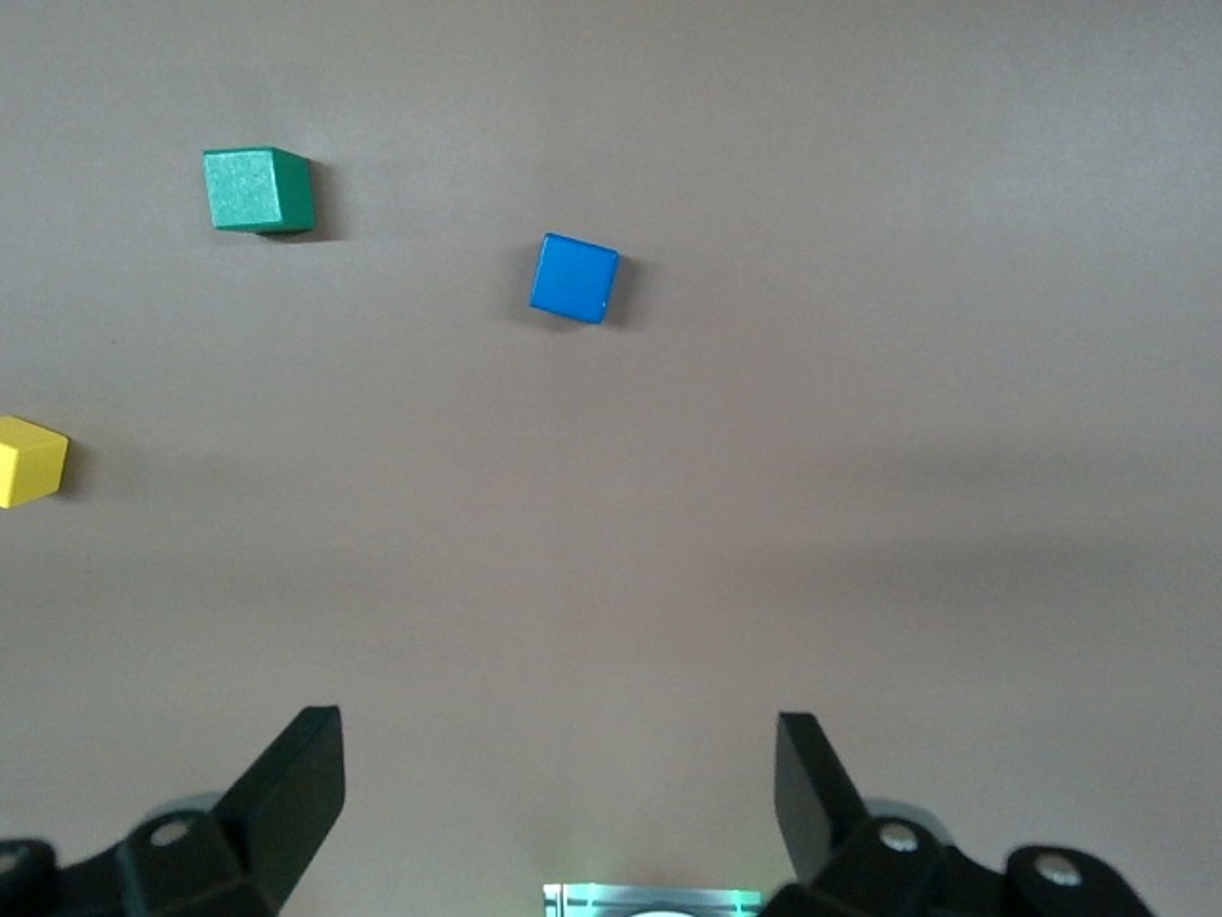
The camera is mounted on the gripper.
what is distance between the green cube at pixel x=256, y=182 and the small blue cube at pixel x=575, y=276
(in cm) Digits only.
Answer:
22.0
What is the depth value of the small blue cube at pixel x=575, y=276 in cm? Digits only.
Answer:
48.8
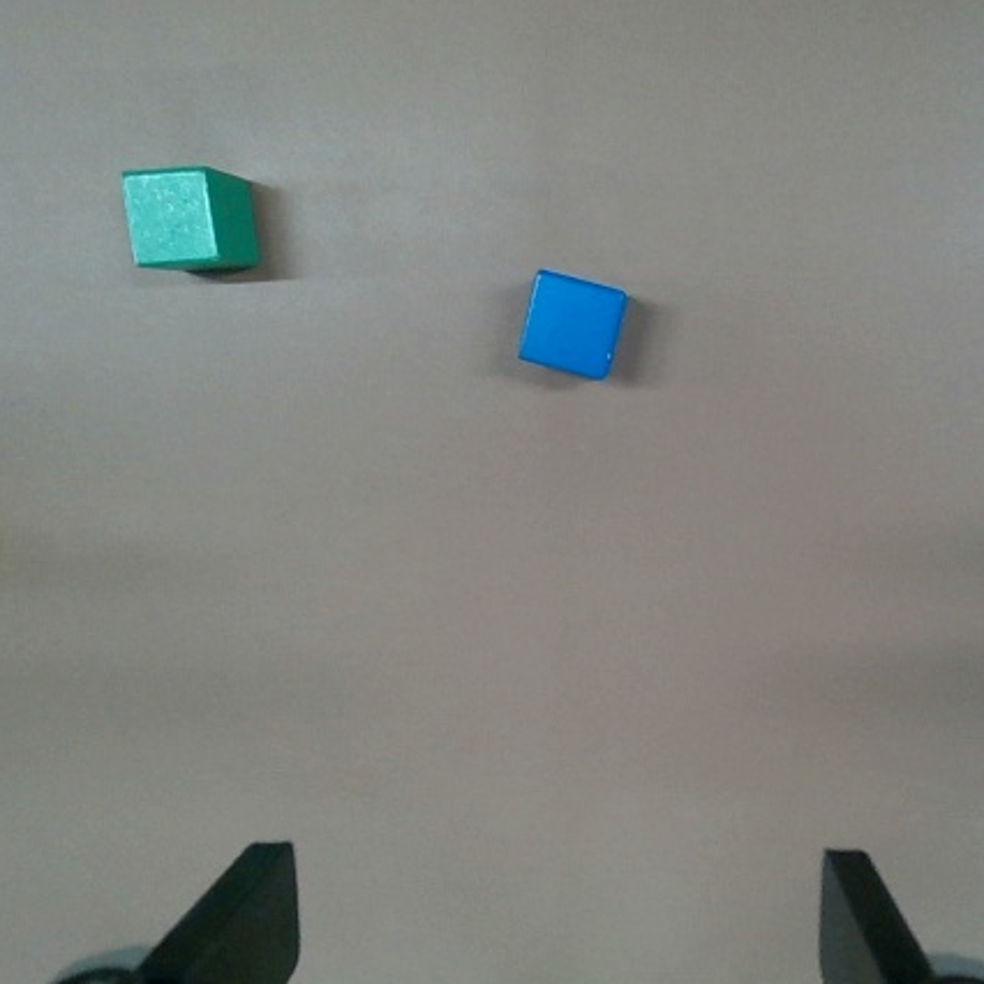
what is distance between the small blue cube at pixel x=571, y=329 and the green cube at pixel x=192, y=220
(in cm) Digits only.
Answer:
21.6
What is the depth value of the small blue cube at pixel x=571, y=329 in cm? Digits only.
Answer:
48.8
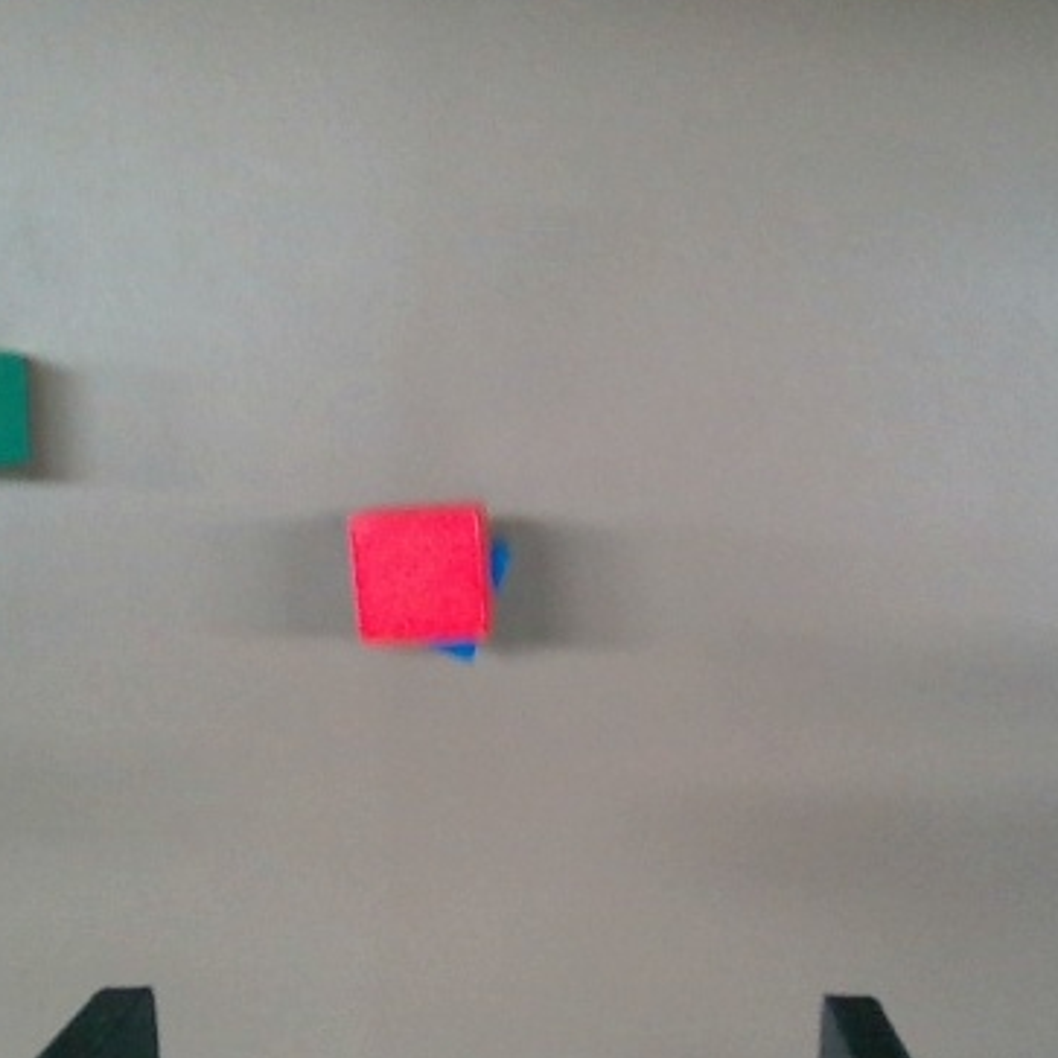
What is the depth value of the red block in cm? Digits only.
Answer:
44.3
